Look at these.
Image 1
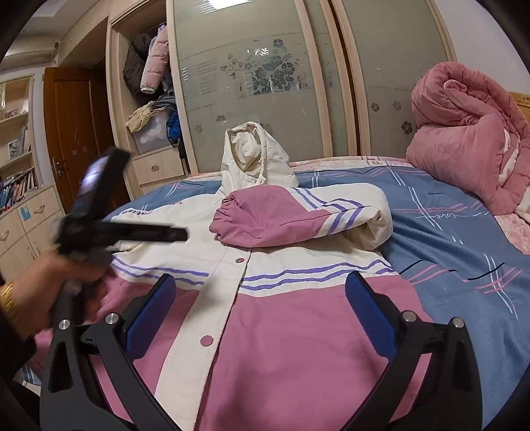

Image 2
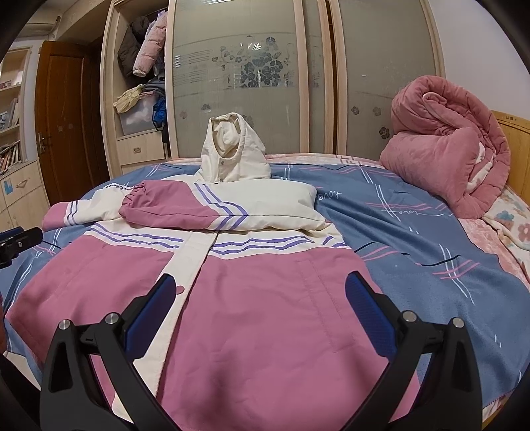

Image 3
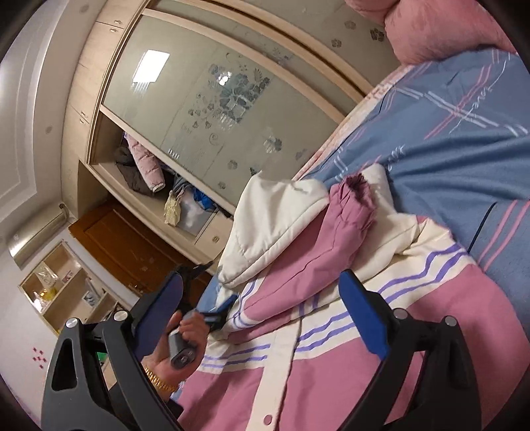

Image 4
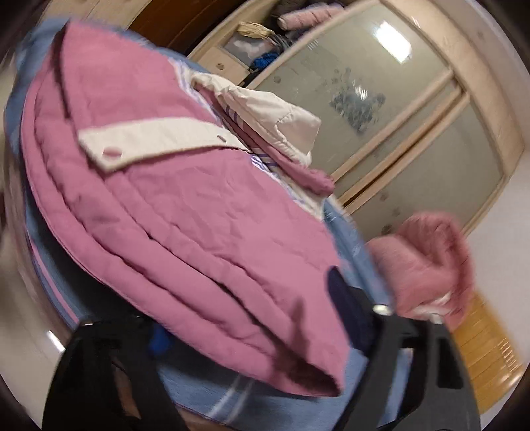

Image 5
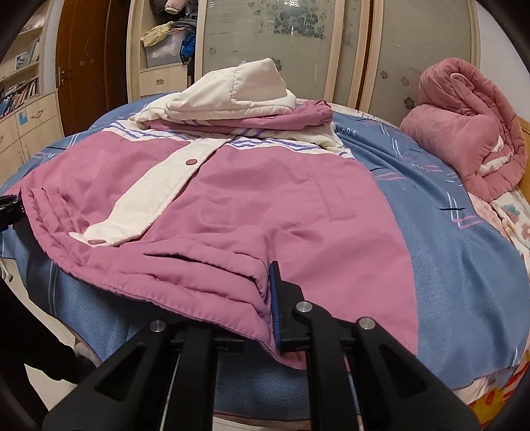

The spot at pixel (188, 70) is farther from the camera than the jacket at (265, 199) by 80.5cm.
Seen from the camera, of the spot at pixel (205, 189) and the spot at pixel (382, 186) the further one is the spot at pixel (382, 186).
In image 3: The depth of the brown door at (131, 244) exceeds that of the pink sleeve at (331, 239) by 174.7cm.
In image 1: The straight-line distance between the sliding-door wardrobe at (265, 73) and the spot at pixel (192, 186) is 69.5cm.
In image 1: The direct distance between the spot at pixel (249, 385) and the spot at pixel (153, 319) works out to 12.2cm.
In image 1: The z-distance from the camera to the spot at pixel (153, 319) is 7.9cm.
